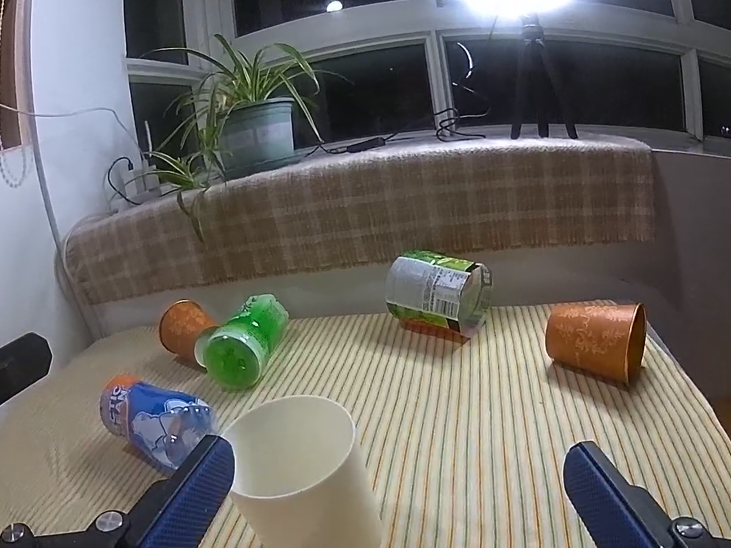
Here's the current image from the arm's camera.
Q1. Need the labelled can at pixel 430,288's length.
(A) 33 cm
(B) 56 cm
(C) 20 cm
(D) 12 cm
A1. (D) 12 cm

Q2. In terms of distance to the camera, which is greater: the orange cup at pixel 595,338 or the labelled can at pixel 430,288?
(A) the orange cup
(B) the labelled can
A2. (B) the labelled can

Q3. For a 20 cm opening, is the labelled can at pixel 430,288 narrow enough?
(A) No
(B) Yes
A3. (B) Yes

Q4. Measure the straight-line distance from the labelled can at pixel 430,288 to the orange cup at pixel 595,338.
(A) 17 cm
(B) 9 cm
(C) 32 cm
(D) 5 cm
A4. (A) 17 cm

